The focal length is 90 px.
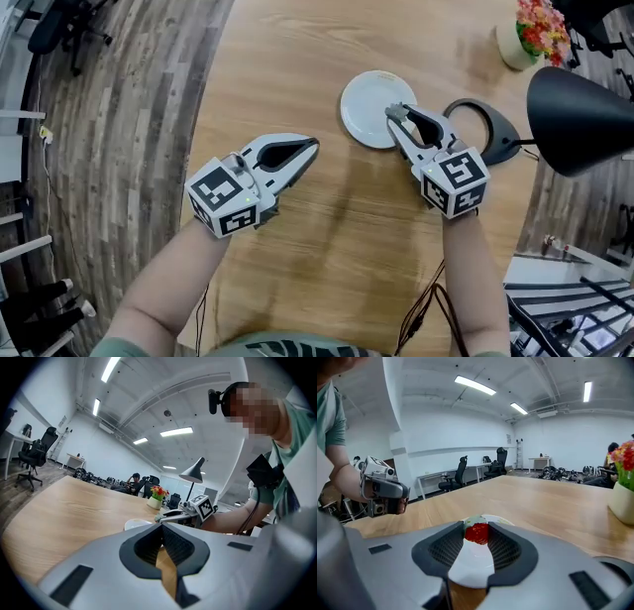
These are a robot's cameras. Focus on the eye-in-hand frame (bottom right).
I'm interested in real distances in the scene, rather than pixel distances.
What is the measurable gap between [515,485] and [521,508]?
20.4 cm

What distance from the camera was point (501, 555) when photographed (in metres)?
0.076

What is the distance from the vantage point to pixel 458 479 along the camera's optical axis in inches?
81.21

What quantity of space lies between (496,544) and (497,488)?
1.139ft

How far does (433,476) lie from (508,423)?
5212mm

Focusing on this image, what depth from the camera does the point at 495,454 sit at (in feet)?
13.776

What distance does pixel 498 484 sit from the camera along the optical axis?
47.3cm

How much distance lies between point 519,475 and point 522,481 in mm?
3642

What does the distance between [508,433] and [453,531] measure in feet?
18.785

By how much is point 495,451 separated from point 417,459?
3.516 meters

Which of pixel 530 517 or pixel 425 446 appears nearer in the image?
pixel 530 517

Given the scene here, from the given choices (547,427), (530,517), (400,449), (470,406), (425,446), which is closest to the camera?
(530,517)

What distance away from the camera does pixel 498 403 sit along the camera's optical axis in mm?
2766

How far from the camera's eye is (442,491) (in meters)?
2.971

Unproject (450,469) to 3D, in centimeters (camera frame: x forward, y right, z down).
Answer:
(287.8, -87.8, -46.2)

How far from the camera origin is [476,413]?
3139 mm

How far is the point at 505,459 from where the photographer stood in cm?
214.0

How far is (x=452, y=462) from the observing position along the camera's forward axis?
3029 mm

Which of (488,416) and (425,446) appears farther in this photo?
(488,416)

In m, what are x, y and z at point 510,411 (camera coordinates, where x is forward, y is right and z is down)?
(3.321, 1.754, -3.635)

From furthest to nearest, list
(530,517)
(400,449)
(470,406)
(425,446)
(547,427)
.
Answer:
1. (547,427)
2. (470,406)
3. (425,446)
4. (400,449)
5. (530,517)

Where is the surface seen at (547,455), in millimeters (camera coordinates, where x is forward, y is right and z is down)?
(3585, 3789, -1465)

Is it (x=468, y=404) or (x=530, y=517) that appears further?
(x=468, y=404)
